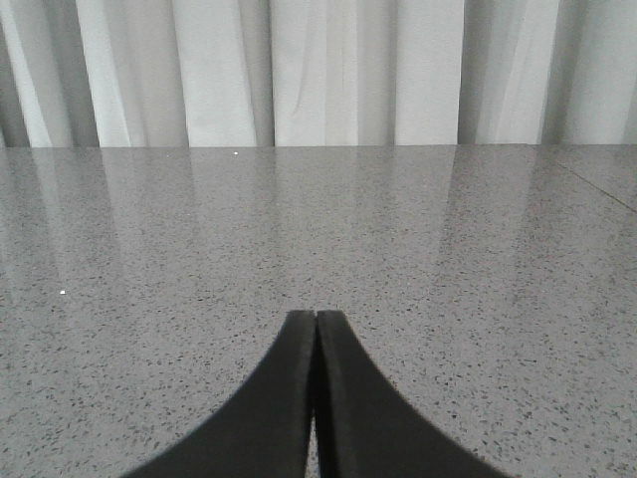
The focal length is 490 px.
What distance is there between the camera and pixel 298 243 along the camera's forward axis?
1.435ft

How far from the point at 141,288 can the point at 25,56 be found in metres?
0.50

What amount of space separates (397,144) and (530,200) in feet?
0.85

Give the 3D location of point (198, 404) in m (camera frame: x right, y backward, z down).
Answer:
(-0.062, -0.262, 0.094)

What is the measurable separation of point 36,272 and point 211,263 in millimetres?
136

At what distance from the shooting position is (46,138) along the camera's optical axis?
73.6 cm

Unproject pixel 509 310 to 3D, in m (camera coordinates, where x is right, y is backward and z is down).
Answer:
(0.134, -0.342, 0.057)

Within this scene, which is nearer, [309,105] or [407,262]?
[407,262]

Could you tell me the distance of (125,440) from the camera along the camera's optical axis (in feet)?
0.79

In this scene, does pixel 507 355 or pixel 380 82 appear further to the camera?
pixel 380 82

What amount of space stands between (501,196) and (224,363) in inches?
15.07

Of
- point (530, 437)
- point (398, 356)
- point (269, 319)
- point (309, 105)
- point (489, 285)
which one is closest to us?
point (530, 437)

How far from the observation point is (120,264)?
402 millimetres

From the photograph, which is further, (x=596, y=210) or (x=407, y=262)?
(x=596, y=210)

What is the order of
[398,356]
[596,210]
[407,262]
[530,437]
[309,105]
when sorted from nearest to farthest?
[530,437] → [398,356] → [407,262] → [596,210] → [309,105]

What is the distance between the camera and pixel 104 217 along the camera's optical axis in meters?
0.49

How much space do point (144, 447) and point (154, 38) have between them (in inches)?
23.67

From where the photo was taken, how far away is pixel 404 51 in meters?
0.69

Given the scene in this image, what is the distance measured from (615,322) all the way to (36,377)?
0.36m

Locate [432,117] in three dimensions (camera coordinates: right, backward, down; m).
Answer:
(0.174, -0.731, -0.164)

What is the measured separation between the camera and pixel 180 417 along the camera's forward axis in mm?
253

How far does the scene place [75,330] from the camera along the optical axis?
32.2cm

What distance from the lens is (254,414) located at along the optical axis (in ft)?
0.23
